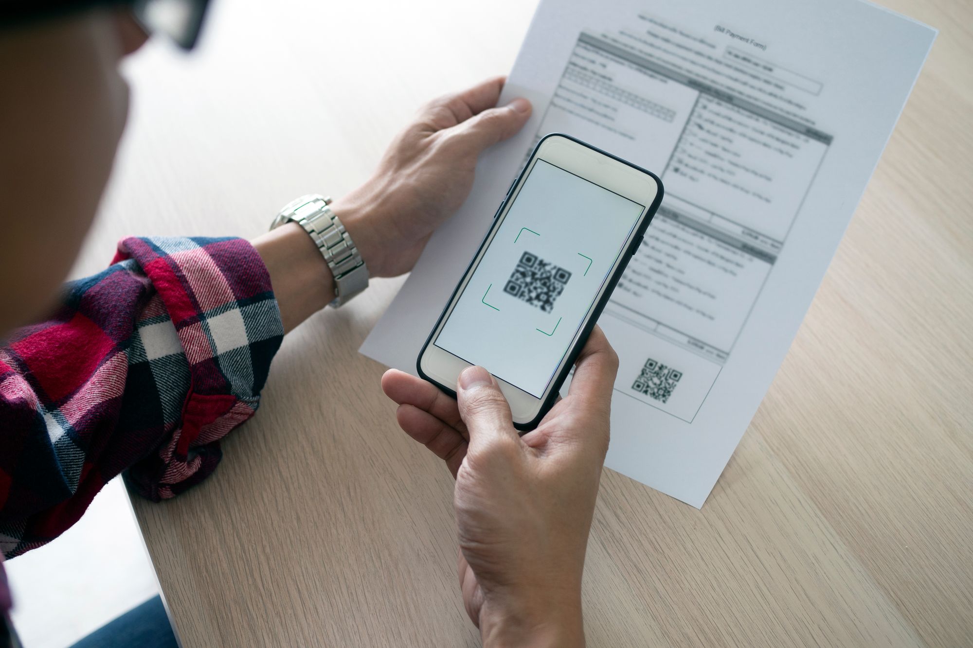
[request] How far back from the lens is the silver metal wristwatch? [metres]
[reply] Estimated at 0.408 metres.
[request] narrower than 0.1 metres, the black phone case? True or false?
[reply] True
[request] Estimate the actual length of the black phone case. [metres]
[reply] It's 0.142 metres long.
